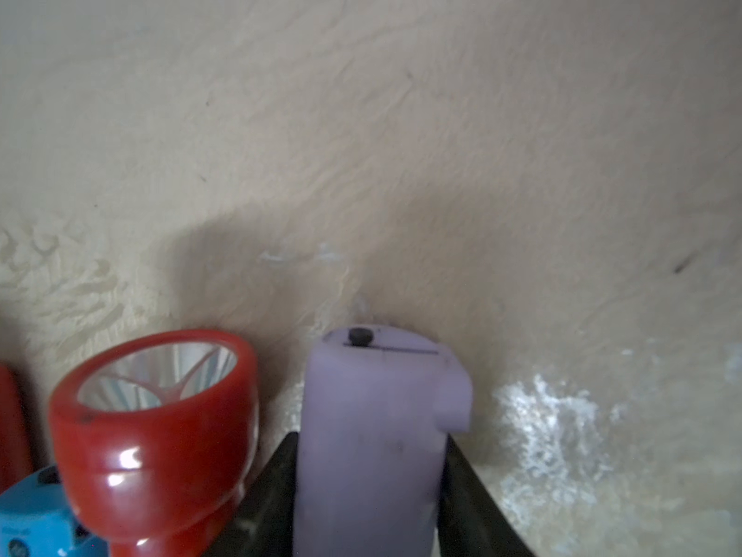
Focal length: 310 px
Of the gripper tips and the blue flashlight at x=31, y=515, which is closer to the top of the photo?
The gripper tips are nearer the top of the photo than the blue flashlight at x=31, y=515.
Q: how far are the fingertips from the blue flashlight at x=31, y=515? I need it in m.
Around 0.111 m to the blue flashlight at x=31, y=515.
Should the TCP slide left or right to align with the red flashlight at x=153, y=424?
Going by the photo, left.
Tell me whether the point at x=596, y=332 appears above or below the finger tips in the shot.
The point at x=596, y=332 appears above the finger tips in the shot.
